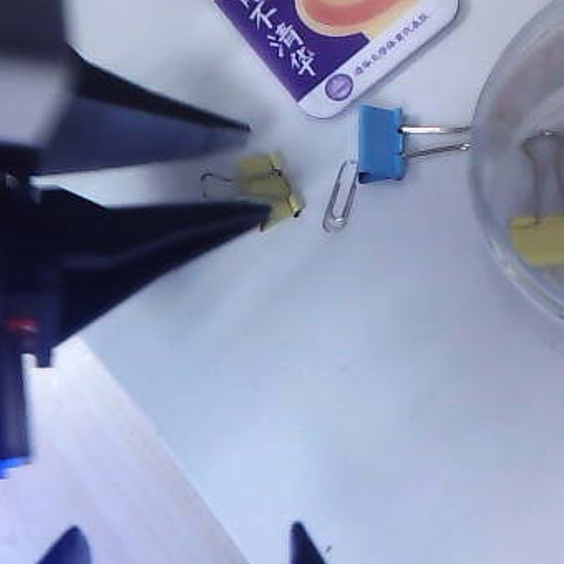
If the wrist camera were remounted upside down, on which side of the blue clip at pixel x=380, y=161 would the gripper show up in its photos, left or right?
right
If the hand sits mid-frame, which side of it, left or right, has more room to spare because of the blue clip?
left
